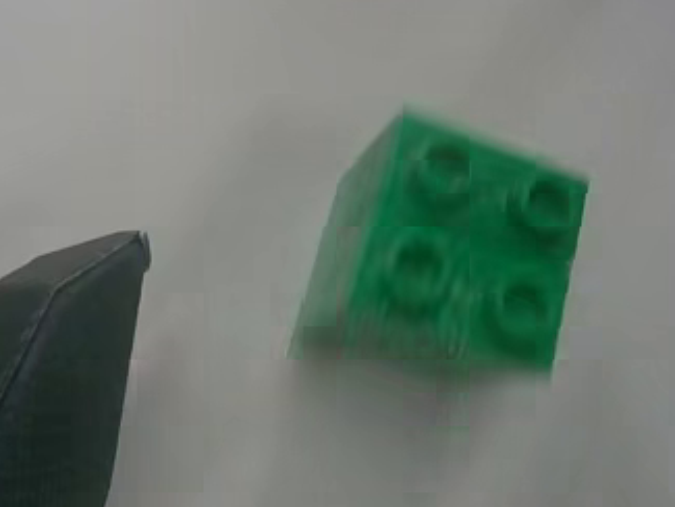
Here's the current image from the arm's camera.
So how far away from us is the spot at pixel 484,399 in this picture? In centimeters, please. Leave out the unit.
12.7

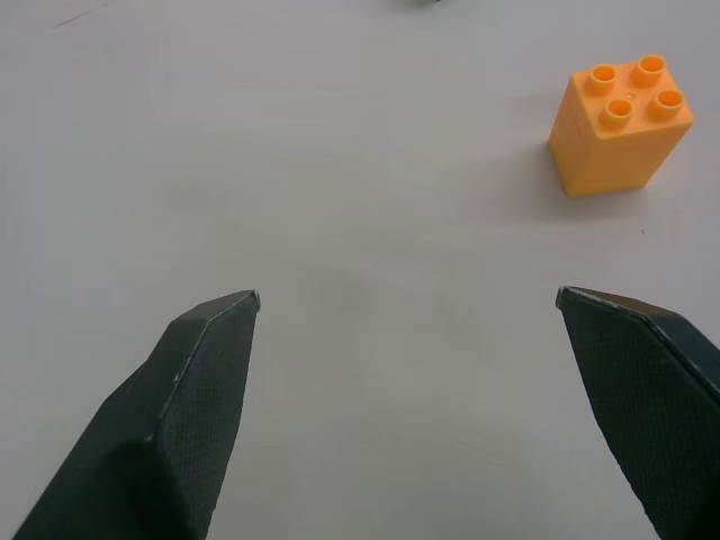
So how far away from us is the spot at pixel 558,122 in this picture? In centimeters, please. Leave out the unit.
16.6

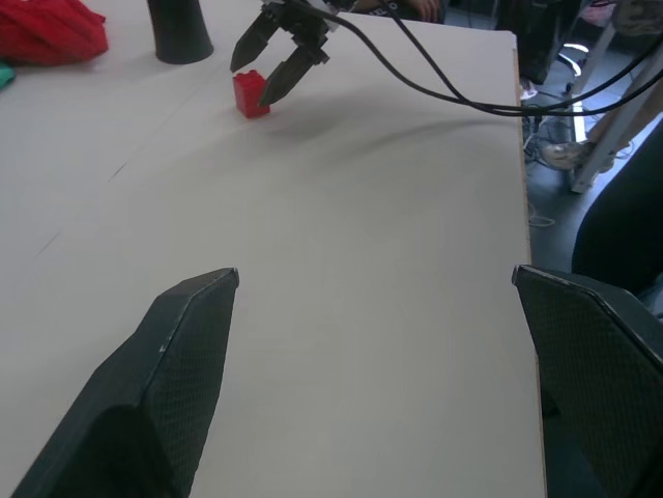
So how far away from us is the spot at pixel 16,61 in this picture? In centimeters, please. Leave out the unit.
51.3

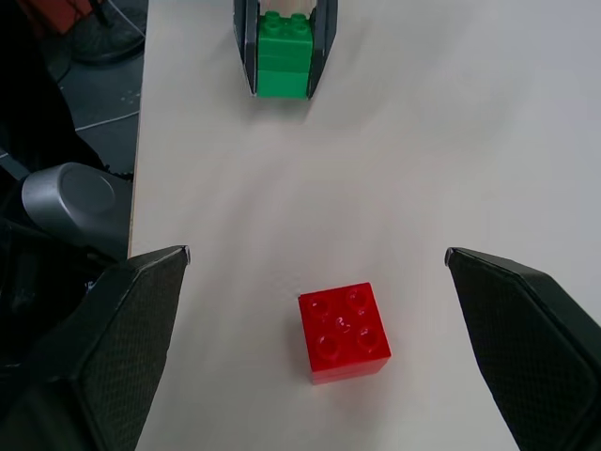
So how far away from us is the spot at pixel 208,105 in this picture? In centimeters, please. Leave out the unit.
25.5

